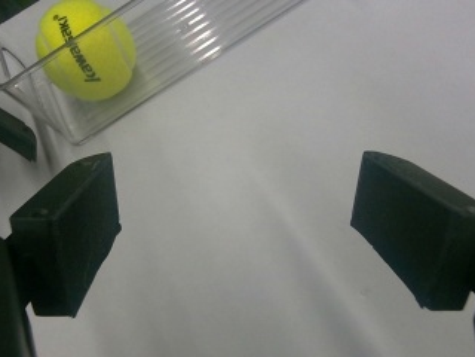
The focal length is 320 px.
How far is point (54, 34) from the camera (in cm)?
20.6
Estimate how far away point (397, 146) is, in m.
0.188
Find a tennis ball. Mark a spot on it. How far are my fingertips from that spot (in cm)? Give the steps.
Where the fingertips would meet: at (238, 197), depth ~ 11.2 cm
Tennis ball: at (86, 49), depth ~ 20.5 cm
Ahead = object depth - fingertip depth = 20.5 - 11.2 = 9.3 cm
Right of the fingertips ~ -9.0 cm
Down from the fingertips ~ -8.9 cm
Straight-line distance = sqrt(ahead**2 + right**2 + down**2) = sqrt(9.3**2 + (-9.0)**2 + (-8.9)**2) = 15.7 cm
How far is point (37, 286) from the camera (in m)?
0.070
